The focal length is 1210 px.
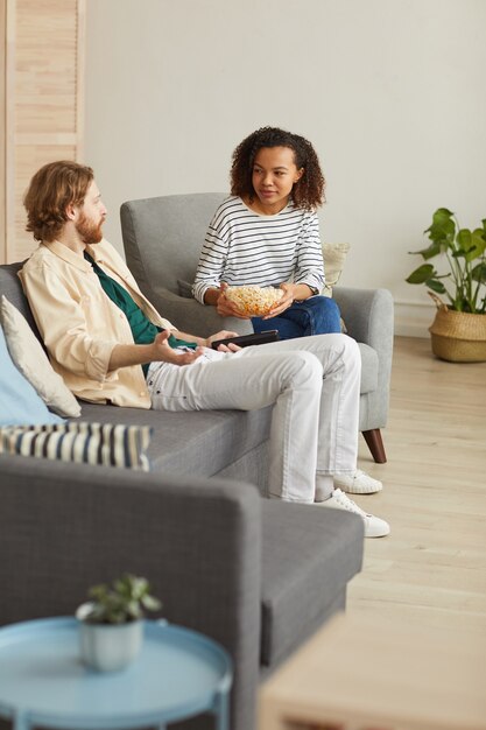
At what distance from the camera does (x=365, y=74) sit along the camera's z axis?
6.65 m

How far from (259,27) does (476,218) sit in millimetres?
1609

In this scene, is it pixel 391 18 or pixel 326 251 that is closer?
pixel 326 251

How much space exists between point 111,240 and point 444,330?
216 centimetres

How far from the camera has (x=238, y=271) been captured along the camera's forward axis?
3914 millimetres

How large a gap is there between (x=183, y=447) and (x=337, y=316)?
116 centimetres

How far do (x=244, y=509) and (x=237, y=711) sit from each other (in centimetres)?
34

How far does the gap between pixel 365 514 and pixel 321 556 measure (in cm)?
131

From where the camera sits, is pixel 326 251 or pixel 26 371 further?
pixel 326 251

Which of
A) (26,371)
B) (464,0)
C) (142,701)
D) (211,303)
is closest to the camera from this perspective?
(142,701)

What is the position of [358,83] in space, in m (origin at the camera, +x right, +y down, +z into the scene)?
(0.64, -1.55, 6.67)

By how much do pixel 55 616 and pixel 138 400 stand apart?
126 cm

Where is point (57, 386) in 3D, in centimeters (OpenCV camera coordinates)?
(-45, 5, 295)

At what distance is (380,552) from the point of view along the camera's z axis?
3.38m

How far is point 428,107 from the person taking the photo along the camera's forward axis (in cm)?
661

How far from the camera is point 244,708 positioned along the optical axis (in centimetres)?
197

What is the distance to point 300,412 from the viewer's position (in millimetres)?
3170

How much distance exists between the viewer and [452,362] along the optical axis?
20.6 ft

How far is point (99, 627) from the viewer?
158cm

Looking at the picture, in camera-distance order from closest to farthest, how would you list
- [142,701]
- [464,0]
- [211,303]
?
[142,701], [211,303], [464,0]

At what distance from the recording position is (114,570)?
6.52 ft

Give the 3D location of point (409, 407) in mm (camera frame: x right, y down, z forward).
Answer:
(717, 183, 5203)

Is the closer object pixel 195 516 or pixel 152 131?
pixel 195 516
